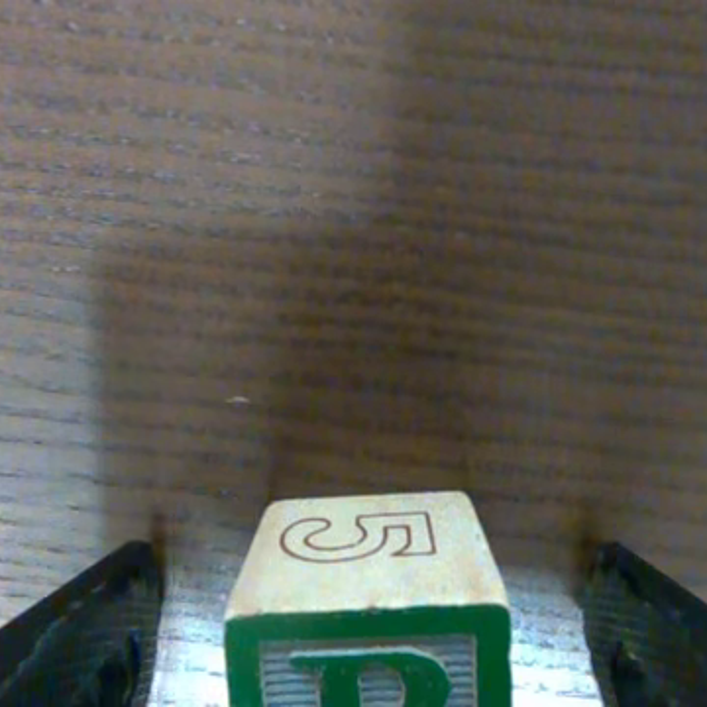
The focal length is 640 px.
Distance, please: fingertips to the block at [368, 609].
Looks like 31 mm.
